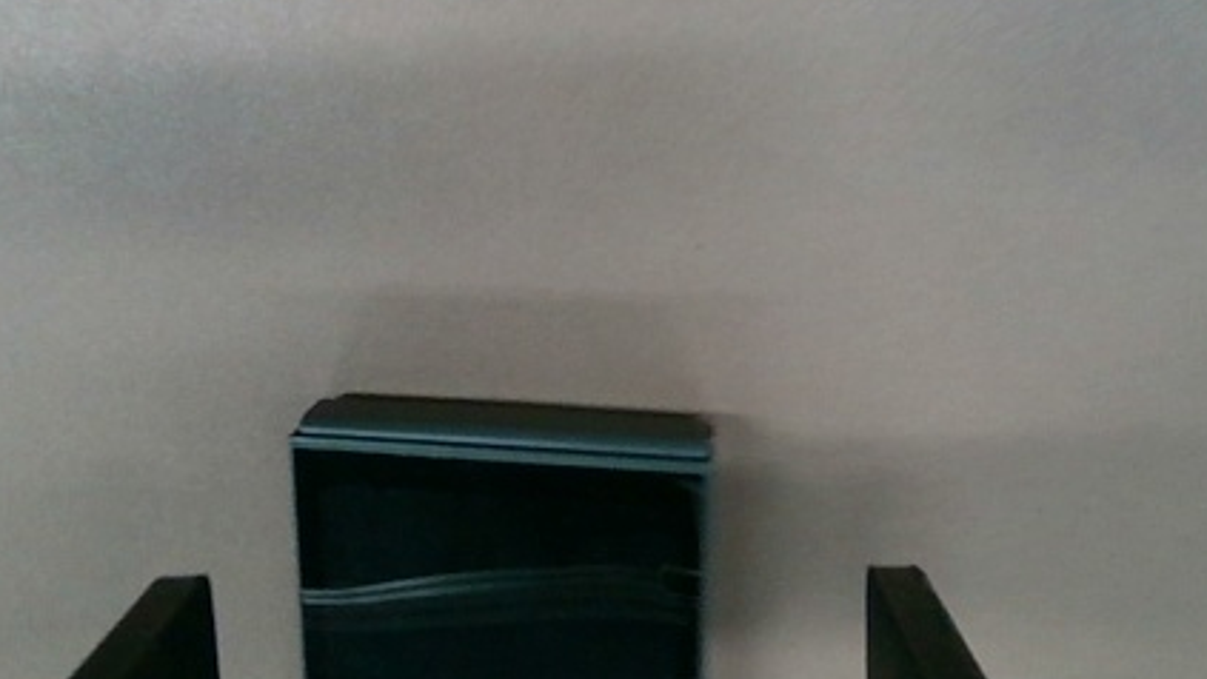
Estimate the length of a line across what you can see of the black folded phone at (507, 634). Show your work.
True span ≈ 6.9 cm
Opposite edges: (303, 625), (699, 644)
Span in pixels = √((699 - 303)² + (644 - 625)²) = 396 px
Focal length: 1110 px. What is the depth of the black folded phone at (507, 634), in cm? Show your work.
Distance = focal length · true span / span in pixels = 1110 · 6.9 / 396 = 19.3 cm
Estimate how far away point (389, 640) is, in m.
0.192
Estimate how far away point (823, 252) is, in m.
0.187
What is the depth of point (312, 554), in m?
0.190
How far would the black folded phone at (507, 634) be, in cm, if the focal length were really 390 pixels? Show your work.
Distance = focal length · true span / span in pixels = 390 · 6.9 / 396 = 6.8 cm
